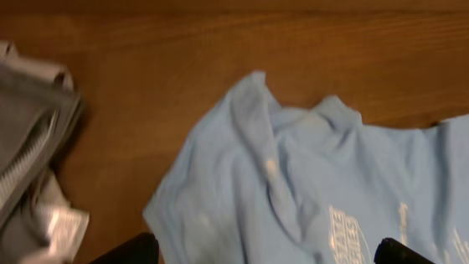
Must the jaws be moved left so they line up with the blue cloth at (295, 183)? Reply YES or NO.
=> NO
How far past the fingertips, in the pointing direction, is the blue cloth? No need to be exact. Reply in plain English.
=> For the fingertips to be even with the blue cloth, the arm must advance 7 inches.
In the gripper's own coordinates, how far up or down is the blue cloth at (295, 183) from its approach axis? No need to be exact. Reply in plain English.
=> The gripper's vertical error to the blue cloth at (295, 183), expressed in its own frame, is 4 inches down.
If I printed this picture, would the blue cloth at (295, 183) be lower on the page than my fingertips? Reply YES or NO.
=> NO.
